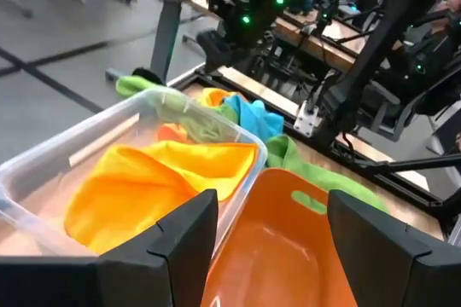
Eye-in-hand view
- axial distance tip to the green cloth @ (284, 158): 40 centimetres
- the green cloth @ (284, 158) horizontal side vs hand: right
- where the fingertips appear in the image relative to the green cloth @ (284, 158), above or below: below
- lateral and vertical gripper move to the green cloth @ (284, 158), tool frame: right by 5 centimetres, then down by 13 centimetres
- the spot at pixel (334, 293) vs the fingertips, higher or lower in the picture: lower
